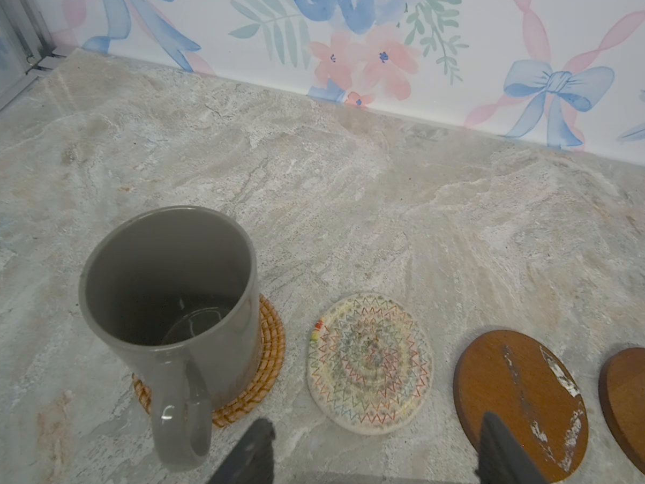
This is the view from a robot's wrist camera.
<question>Could you estimate how far the spot at pixel (567, 267) is from the camera? A rough figure will do.</question>
<answer>That's 0.37 meters.</answer>
<question>What is the depth value of the round rattan coaster near (267, 362)? A rough figure will do.</question>
<answer>Depth: 0.29 meters.</answer>
<question>what is distance between the round rattan coaster near (267, 362) and the glossy grey mug near (167, 300)
A rough figure will do.</question>
<answer>About 0.08 meters.</answer>
<question>Tell me the distance between the camera and the glossy grey mug near (167, 300). A rough figure will do.</question>
<answer>Approximately 0.26 meters.</answer>
<question>Report the point-to-point distance between the spot at pixel (293, 247) and the spot at pixel (160, 387). A rough figure will do.</question>
<answer>Straight line: 0.19 meters.</answer>
